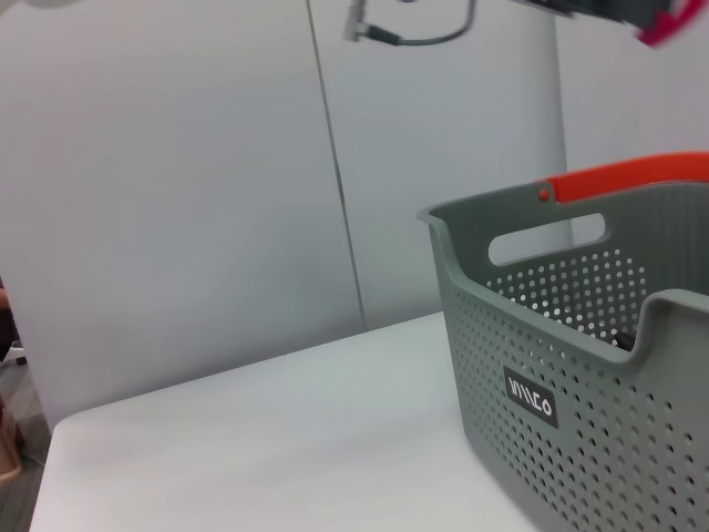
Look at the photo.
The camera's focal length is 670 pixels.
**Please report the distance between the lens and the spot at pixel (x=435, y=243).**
47.8 cm

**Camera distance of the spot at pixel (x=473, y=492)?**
49.4 cm

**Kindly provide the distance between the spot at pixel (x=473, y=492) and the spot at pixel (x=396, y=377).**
22.7 cm

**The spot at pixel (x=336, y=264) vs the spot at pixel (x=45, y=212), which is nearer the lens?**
The spot at pixel (x=45, y=212)

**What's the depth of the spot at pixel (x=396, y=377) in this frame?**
71.1 cm

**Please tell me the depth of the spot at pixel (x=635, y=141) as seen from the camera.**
74.8 cm

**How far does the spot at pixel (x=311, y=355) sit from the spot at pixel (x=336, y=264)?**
12.8 cm

